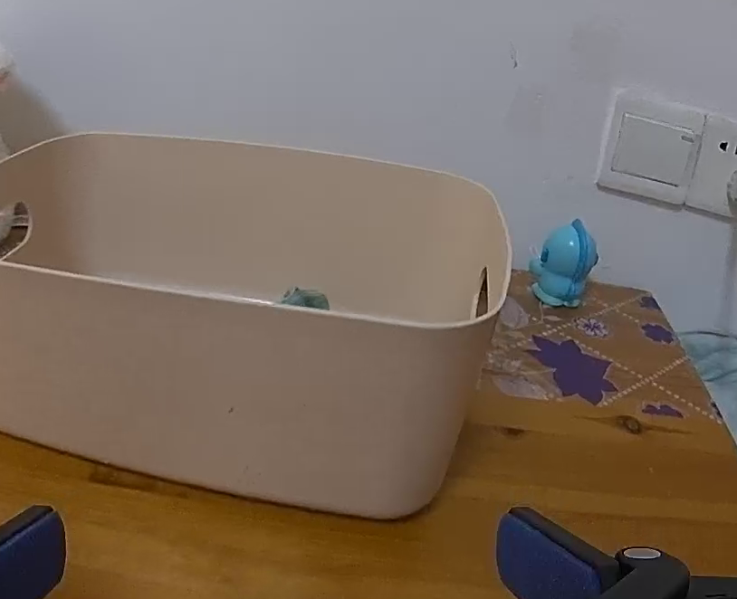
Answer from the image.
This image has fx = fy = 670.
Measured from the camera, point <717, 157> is 0.536 m away.
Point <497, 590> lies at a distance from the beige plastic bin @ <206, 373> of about 0.163 m.
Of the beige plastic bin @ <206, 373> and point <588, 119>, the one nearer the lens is the beige plastic bin @ <206, 373>.
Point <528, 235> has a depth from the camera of 0.589 m.
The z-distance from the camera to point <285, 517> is 0.310 m.
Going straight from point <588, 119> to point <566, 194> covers 0.069 m.
